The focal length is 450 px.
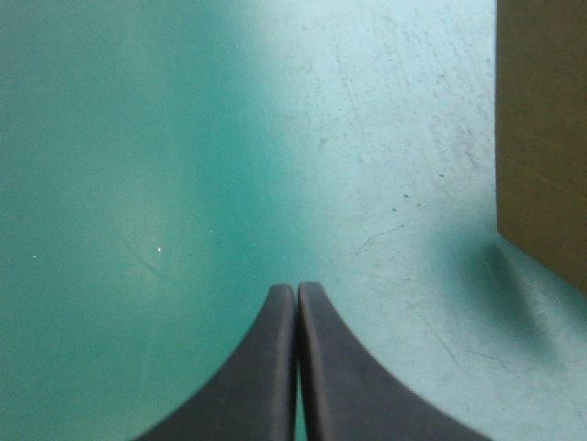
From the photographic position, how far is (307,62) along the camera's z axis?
40.9cm

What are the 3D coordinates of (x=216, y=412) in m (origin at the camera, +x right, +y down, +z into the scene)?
(-0.010, 0.031, 0.065)

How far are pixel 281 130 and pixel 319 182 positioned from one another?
6.2cm

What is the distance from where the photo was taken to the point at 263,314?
0.098 meters

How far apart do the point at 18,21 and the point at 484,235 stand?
51.4 centimetres

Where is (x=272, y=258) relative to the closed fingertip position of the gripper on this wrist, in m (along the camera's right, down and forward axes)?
(-0.013, 0.010, 0.193)

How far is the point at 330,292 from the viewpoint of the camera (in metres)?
0.295

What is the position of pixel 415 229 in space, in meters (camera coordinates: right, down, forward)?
(0.085, 0.022, 0.311)

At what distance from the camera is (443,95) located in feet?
1.207

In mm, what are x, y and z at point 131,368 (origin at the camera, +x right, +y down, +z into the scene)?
(-99, 107, 286)

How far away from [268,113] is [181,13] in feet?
0.573

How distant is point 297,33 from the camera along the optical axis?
0.431 metres

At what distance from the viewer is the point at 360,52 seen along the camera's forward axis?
1.332 ft

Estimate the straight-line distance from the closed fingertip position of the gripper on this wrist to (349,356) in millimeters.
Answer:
40

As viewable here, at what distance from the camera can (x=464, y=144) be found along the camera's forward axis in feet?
1.117

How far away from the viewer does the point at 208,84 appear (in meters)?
0.410

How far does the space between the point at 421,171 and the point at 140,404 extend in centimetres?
24.2

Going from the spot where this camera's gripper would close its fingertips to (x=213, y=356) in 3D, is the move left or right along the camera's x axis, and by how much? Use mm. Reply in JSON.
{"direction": "left", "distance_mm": 49}

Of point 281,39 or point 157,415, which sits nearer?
point 157,415

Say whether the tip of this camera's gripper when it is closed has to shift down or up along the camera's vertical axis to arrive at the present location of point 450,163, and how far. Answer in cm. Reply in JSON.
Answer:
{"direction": "up", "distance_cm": 5.7}

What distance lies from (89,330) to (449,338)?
22.9 centimetres

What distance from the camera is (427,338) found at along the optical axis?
0.273 m

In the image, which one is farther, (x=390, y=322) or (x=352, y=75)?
(x=352, y=75)

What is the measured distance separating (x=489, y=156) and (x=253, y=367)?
11.87 inches
